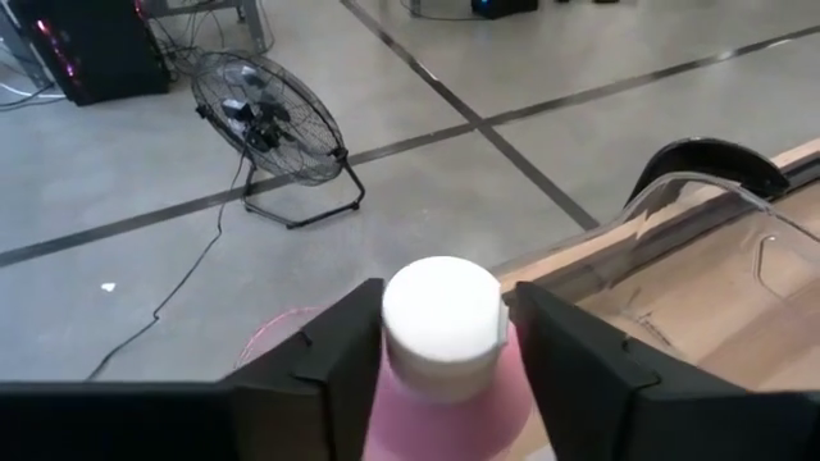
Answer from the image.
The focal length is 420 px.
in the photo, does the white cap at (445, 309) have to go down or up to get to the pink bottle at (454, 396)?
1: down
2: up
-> 1
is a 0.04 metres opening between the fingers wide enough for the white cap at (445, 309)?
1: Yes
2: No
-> 1
